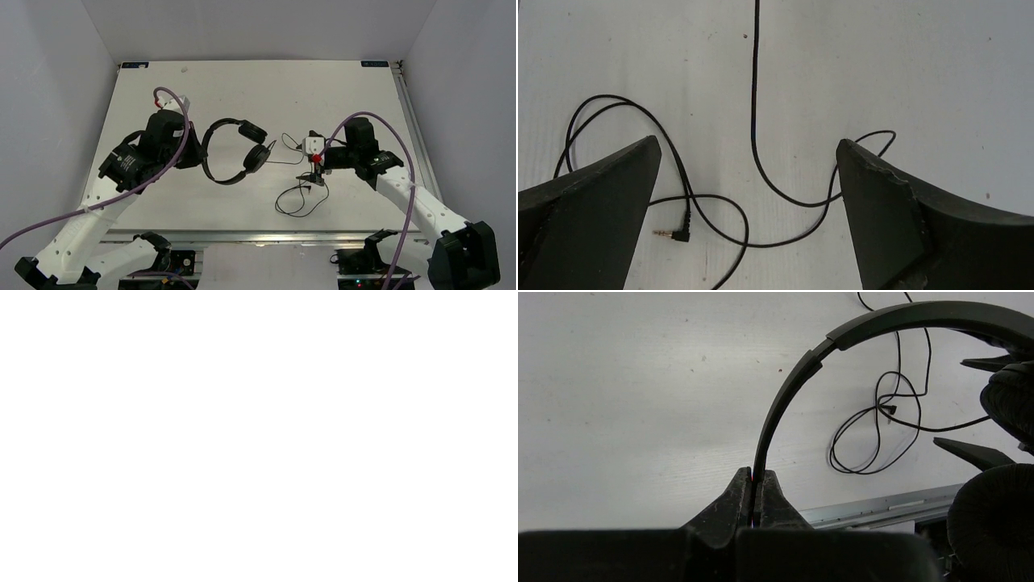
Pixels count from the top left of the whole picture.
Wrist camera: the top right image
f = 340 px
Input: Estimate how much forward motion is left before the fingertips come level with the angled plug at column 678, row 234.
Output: Something like 0.8 cm.
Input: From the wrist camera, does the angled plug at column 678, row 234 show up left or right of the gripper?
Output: Should be left.
